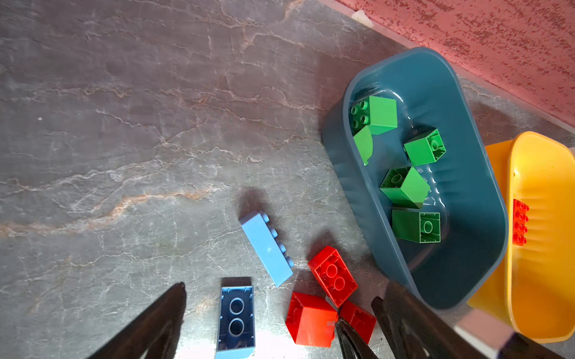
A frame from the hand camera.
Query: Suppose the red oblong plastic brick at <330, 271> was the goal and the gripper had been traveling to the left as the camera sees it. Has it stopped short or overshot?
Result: overshot
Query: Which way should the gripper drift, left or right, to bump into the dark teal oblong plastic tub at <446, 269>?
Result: right
